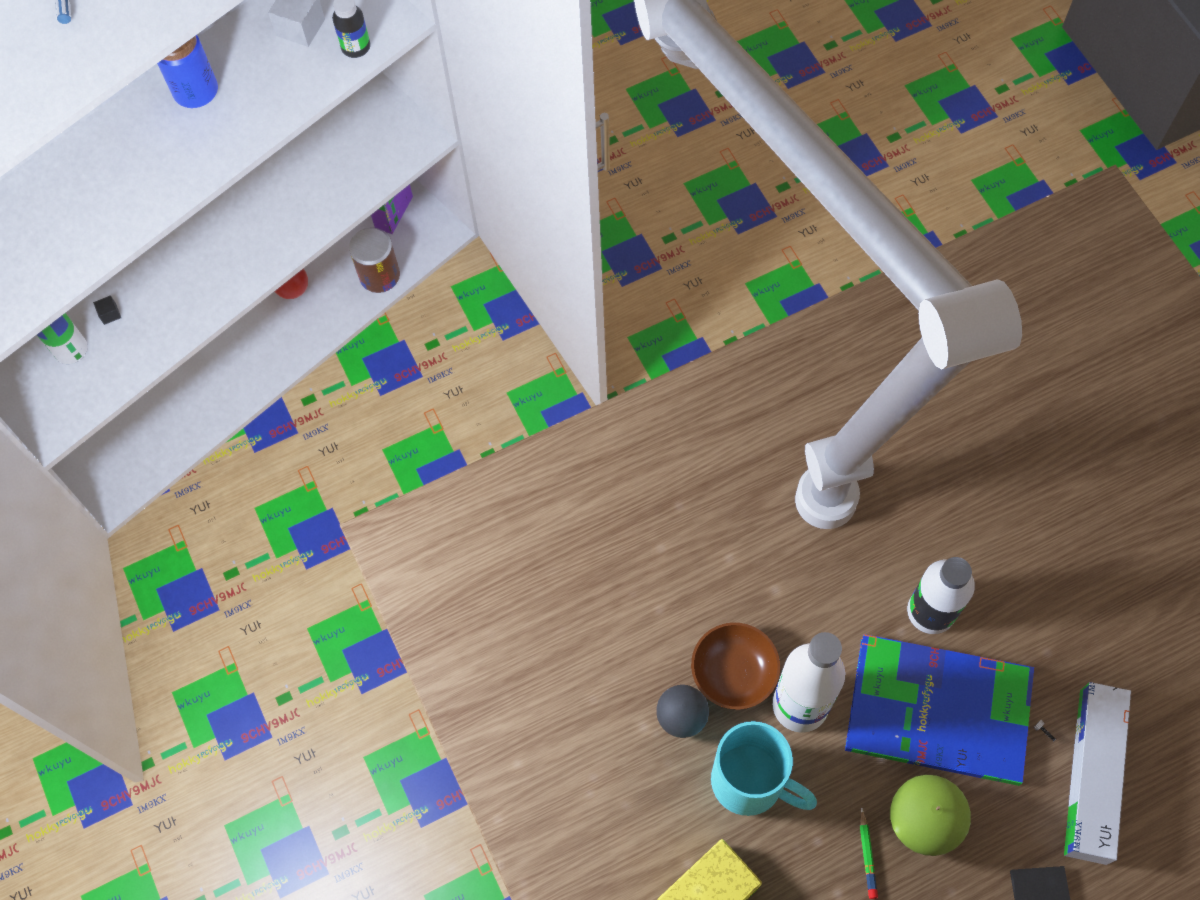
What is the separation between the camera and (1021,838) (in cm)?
155.6

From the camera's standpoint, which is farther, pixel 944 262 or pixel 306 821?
pixel 306 821

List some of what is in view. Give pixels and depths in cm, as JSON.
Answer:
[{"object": "pencil", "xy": [868, 857], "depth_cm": 154.4}, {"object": "mug", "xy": [756, 771], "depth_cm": 158.5}]

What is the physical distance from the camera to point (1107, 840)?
1.516 m

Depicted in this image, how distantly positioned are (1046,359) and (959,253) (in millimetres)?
168

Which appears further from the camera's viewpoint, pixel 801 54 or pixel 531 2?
pixel 801 54

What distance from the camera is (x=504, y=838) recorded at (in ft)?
5.143

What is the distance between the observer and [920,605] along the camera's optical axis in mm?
1593

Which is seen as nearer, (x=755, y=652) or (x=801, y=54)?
(x=755, y=652)

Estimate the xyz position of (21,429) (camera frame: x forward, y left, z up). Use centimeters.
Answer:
(228.4, 87.7, 3.1)

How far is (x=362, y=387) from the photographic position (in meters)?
2.642

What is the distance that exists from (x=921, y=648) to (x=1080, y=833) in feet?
0.800

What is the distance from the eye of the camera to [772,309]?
2.683 metres

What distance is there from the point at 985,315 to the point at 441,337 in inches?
67.00

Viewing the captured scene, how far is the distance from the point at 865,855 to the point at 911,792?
0.089 m

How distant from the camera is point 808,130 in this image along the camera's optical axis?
1.235 m

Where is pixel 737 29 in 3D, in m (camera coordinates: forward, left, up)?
(2.919, -0.266, 0.815)

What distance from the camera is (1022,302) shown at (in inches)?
70.67
